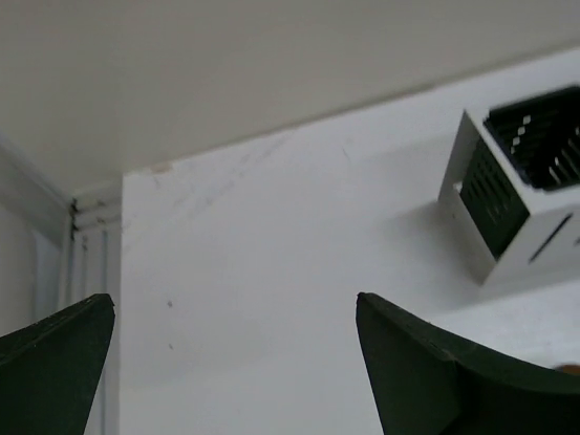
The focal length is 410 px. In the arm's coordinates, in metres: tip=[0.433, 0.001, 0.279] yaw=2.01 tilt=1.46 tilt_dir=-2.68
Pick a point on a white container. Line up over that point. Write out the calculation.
White container: at (501, 185)
Where the gripper would land: (308, 427)
Offset right in the image ≈ 0.177 m
Offset up in the image ≈ 0.152 m
Image right, in the arm's axes = (cos(yaw), sin(yaw)) = (cos(2.01), sin(2.01)) = (-0.425, 0.905)
Image up, in the arm's axes = (-sin(yaw), cos(yaw)) = (-0.905, -0.425)
Move = offset right × image right + offset up × image up = 0.177 × (-0.425, 0.905) + 0.152 × (-0.905, -0.425) = (-0.213, 0.096) m
Target = tip + move = (0.433, 0.001) + (-0.213, 0.096) = (0.220, 0.097) m
Length of the move = √((-0.213)² + 0.096²) = 0.234 m
Lined up before the move (within 0.02 m)? 0.234 ≥ 0.02, so no
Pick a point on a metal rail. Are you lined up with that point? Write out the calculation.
Metal rail: at (95, 260)
Where the gripper would land: (308, 427)
Offset right in the image ≈ -0.253 m
Offset up in the image ≈ 0.213 m
Image right, in the arm's axes = (cos(yaw), sin(yaw)) = (cos(2.01), sin(2.01)) = (-0.425, 0.905)
Image up, in the arm's axes = (-sin(yaw), cos(yaw)) = (-0.905, -0.425)
Move = offset right × image right + offset up × image up = -0.253 × (-0.425, 0.905) + 0.213 × (-0.905, -0.425) = (-0.085, -0.319) m
Target = tip + move = (0.433, 0.001) + (-0.085, -0.319) = (0.348, -0.318) m
Length of the move = √((-0.085)² + (-0.319)²) = 0.330 m
Lined up (within 0.02 m)? 0.330 ≥ 0.02, so no
